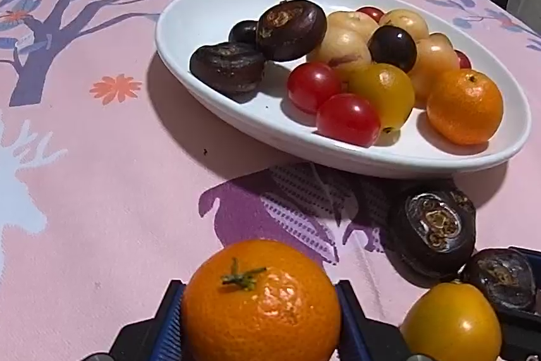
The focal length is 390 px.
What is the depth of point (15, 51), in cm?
25.4
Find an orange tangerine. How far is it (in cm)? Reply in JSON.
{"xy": [261, 317], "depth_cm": 9.2}
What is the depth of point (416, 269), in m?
0.151
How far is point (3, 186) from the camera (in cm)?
16.4
